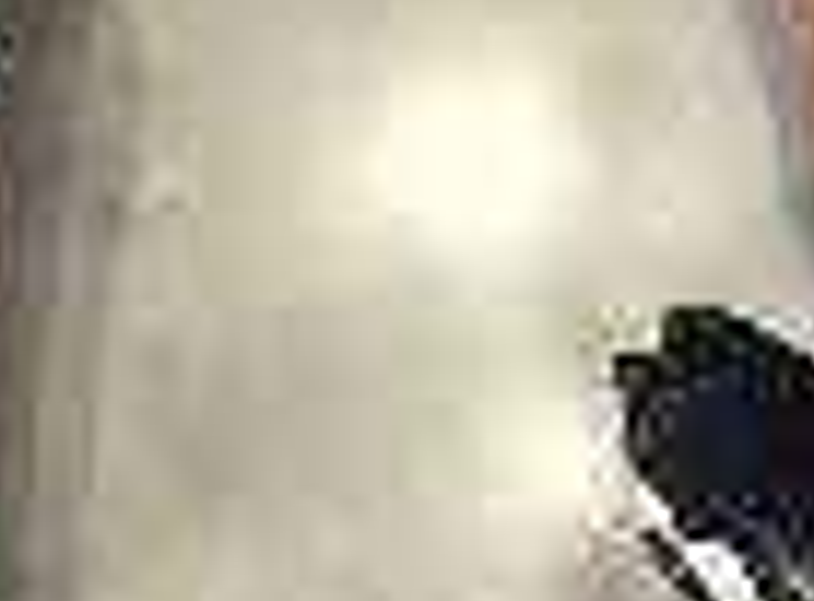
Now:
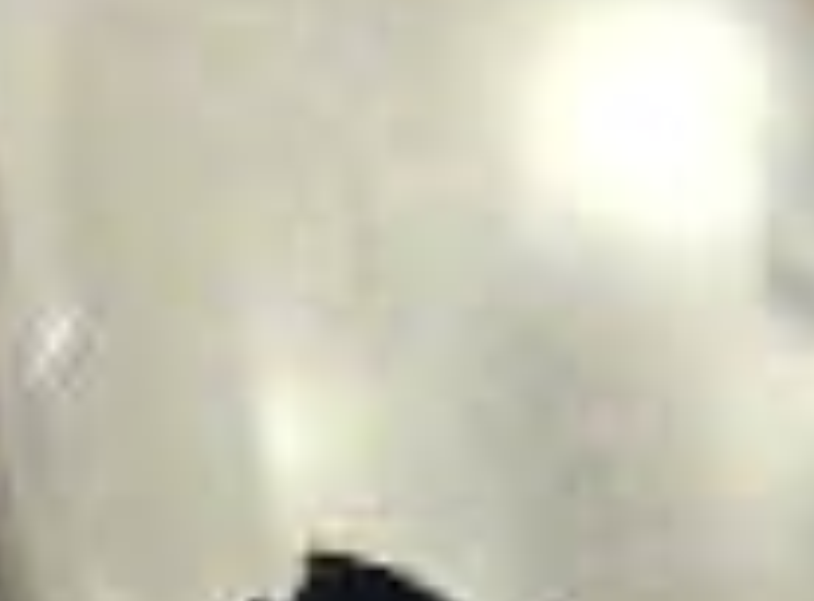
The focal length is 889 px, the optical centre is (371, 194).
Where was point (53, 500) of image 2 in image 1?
[97, 317]
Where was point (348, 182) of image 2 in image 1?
[472, 141]
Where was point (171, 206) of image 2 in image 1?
[319, 120]
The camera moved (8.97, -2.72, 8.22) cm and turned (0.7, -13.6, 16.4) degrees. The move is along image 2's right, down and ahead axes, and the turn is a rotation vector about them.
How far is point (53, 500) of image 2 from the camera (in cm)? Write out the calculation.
In image 1: (97, 317)
Lens distortion: too large to triangulate
Depth by eye ≈ 25.4 cm
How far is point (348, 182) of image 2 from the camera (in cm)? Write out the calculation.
In image 1: (472, 141)
Lens distortion: small
Without the rotation = (472, 141) rotated by (-0.7, 13.6, -16.4) degrees = (674, 90)
Parallax in x = 674 - 348 = 326 px
Pixels from centre = 674 - 371 = 303 px
Depth = (focal length * move right - pixels from centre * move ahead) / parallax = (889 * 8.97 - 303 * 8.22) / 326 = (7974.33 - 2490.66) / 326 = 5483.67 / 326 = 16.8 cm
